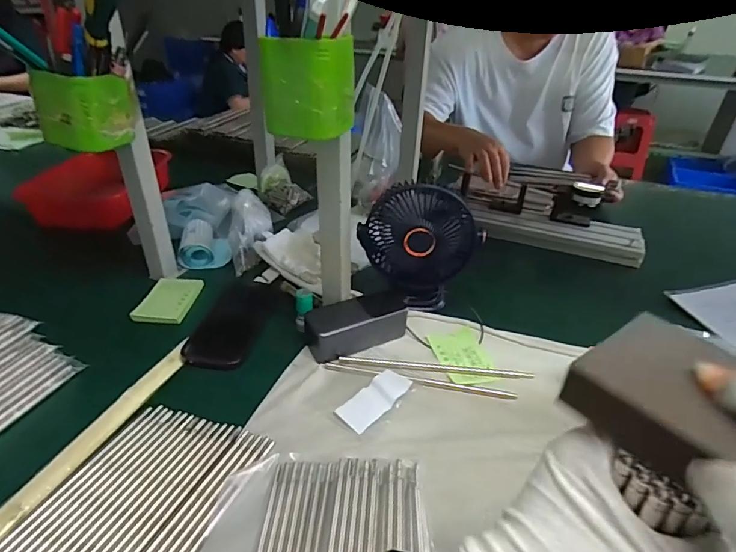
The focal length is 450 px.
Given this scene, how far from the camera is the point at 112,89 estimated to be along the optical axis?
525mm

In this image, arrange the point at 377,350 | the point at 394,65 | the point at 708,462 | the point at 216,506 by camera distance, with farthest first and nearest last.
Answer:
the point at 394,65 > the point at 377,350 > the point at 216,506 > the point at 708,462

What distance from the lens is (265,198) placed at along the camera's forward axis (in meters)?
0.964

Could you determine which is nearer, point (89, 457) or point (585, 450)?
point (585, 450)

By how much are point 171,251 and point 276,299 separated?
0.197 metres

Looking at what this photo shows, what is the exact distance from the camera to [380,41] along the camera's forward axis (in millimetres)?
822

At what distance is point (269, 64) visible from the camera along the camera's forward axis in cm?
39.2

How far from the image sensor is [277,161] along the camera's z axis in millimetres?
998

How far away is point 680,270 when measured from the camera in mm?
1090

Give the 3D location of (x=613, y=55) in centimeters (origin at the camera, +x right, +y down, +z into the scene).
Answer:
(65.0, -58.4, 119.7)

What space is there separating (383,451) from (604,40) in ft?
4.017

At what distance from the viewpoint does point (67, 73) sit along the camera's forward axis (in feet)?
1.575

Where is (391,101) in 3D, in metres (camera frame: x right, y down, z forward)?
(0.045, -0.331, 0.857)

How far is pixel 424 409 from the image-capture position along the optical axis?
502 mm

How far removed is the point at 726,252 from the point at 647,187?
227 millimetres

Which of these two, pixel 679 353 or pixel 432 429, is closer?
pixel 679 353

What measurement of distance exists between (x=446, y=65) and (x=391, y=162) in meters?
0.445

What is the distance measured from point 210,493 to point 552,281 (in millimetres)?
772

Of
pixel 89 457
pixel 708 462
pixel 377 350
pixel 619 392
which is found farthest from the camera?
pixel 377 350

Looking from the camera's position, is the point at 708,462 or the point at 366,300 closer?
the point at 708,462

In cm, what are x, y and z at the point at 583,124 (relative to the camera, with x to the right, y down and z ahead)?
(59.8, -42.2, 125.3)

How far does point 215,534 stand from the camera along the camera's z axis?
15.36 inches
